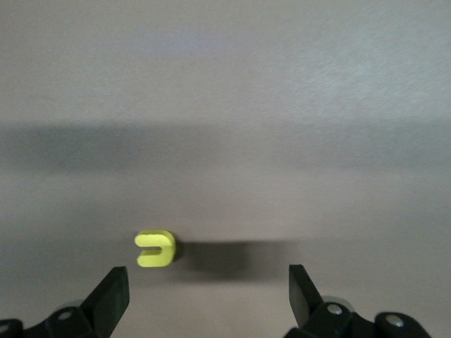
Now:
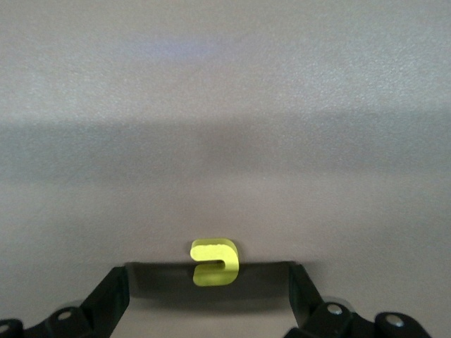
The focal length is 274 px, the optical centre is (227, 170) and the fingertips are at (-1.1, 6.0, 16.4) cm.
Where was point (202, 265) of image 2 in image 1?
[146, 250]
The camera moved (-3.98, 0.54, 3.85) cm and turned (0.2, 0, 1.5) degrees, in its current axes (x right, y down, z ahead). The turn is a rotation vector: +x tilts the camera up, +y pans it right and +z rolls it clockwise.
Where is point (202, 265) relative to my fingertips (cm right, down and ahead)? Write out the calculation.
Same point in image 1: (146, 250)
Lens distortion: small
With the camera's turn undone = (146, 250) rotated by (-0.2, 0, -1.5) degrees = (148, 253)
Parallax in x = 148 - 202 = -54 px
Pixels from centre = 148 - 227 = -79 px
Depth = (focal length · move right - pixels from centre · move ahead) / parallax = (274 · (-3.98) - (-79) · 3.85) / (-54) = (-1090.52 - (-304.15)) / (-54) = -786.37 / (-54) = 14.6 cm
Right of the camera = (x - centre x) · depth / focal length = (202 - 227) · 14.6 / 274 = -1.3 cm
Down from the camera = (y - centre y) · depth / focal length = (265 - 170) · 14.6 / 274 = 5.1 cm
Offset = (right, down, depth) - fingertips = (-1.3, 5.1, 14.6) - (-1.1, 6.0, 16.4) = (-0.2, -0.9, -1.8) cm
If I closed now, would that point be between the fingertips? maybe
